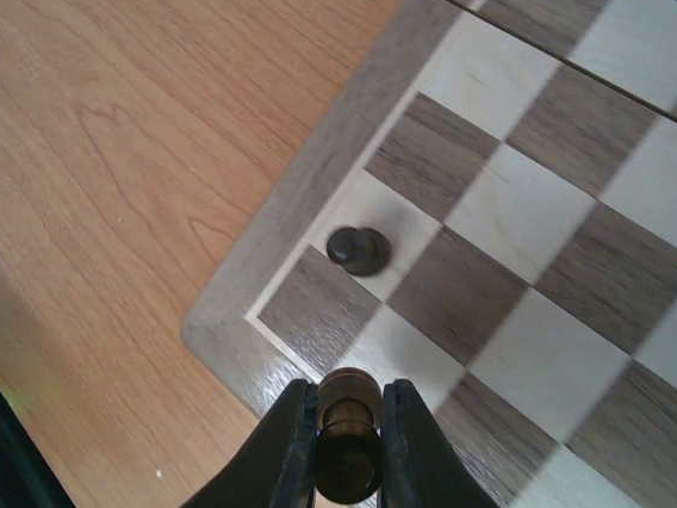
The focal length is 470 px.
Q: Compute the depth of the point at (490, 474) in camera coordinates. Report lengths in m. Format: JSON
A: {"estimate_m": 0.129}
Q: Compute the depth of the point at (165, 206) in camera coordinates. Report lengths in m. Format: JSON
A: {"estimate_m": 0.198}
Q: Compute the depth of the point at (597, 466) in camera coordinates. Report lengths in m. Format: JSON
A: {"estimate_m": 0.121}
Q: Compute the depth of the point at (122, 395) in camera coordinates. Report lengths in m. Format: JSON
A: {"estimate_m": 0.196}
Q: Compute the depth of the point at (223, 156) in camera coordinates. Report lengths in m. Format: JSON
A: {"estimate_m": 0.192}
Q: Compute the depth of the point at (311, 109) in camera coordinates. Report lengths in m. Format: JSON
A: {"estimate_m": 0.182}
